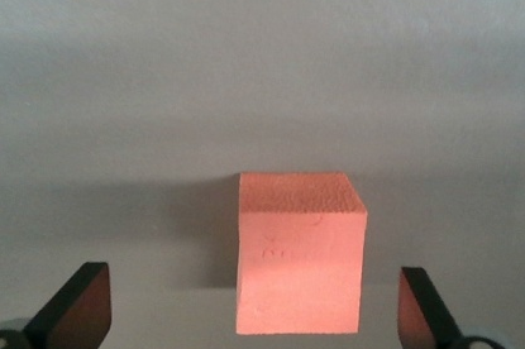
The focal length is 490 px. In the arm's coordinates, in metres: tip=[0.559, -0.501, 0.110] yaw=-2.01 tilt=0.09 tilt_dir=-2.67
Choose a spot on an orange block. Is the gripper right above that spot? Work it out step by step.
Orange block: at (302, 220)
Where the gripper would land: (253, 230)
Offset right in the image ≈ 0.022 m
Offset up in the image ≈ 0.004 m
Image right, in the arm's axes = (cos(yaw), sin(yaw)) = (cos(-2.01), sin(-2.01)) = (-0.425, -0.905)
Image up, in the arm's axes = (-sin(yaw), cos(yaw)) = (0.905, -0.425)
Move = offset right × image right + offset up × image up = 0.022 × (-0.425, -0.905) + 0.004 × (0.905, -0.425) = (-0.006, -0.022) m
Target = tip + move = (0.559, -0.501) + (-0.006, -0.022) = (0.553, -0.523) m
Distance to move = √((-0.006)² + (-0.022)²) = 0.023 m
Lined up (within 0.02 m)? 0.023 ≥ 0.02, so no
